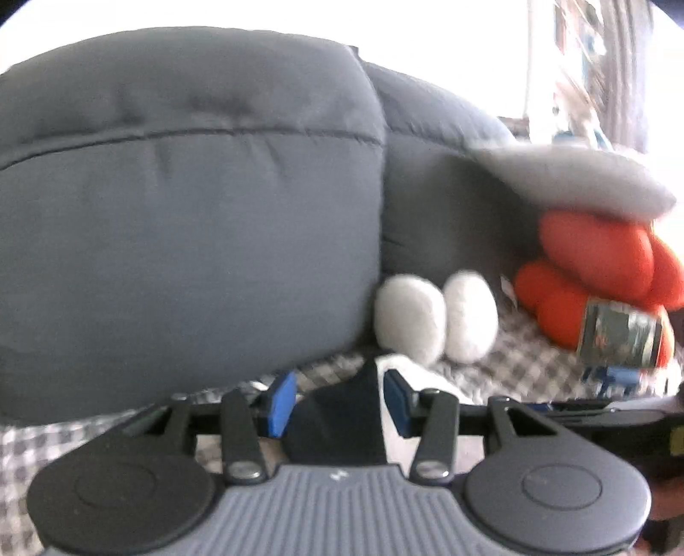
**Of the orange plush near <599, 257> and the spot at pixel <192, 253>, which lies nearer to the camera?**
Pretty sure it's the spot at pixel <192, 253>.

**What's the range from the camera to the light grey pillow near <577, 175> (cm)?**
Its depth is about 36.1 centimetres.

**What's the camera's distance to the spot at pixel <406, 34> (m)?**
That's 0.730 metres.

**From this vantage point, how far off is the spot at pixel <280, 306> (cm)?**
30.5 centimetres or so.

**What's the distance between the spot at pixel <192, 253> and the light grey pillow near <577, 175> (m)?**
I'd say 0.529 metres.

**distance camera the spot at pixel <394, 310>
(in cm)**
Somewhere near 36.6 centimetres.

